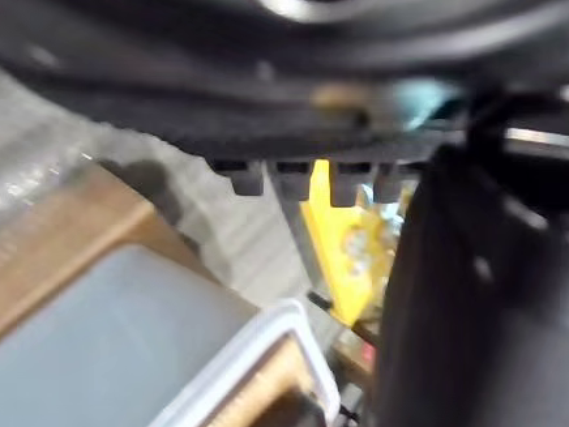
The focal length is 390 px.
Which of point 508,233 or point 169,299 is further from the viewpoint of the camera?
point 169,299

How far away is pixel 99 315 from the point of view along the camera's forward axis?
1.662 ft

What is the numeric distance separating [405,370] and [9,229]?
73.1 centimetres

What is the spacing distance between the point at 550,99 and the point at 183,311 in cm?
45.6

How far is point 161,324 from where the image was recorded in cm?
46.3

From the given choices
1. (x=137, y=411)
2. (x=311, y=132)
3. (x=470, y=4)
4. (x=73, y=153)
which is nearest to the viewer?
(x=470, y=4)

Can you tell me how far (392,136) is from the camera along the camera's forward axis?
0.07 metres

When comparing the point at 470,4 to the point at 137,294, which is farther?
the point at 137,294

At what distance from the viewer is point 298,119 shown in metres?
0.06

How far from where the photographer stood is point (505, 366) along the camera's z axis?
0.154 feet

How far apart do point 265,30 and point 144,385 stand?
1.457ft

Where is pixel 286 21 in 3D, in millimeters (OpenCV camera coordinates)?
(0, -24, 50)

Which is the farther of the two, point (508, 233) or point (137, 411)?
point (137, 411)

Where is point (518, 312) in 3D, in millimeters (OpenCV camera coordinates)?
(29, 12, 45)

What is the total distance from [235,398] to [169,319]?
0.12 metres

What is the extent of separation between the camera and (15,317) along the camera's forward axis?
0.56m

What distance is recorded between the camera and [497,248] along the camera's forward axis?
1.83 inches

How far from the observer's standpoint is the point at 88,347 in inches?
18.93

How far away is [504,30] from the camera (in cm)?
4.6

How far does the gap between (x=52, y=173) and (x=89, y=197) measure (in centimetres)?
10.6

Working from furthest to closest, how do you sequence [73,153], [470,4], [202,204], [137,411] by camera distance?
[202,204] → [73,153] → [137,411] → [470,4]

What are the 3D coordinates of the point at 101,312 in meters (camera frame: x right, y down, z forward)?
(-0.225, 0.124, 0.509)

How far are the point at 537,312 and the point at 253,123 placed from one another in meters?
0.05
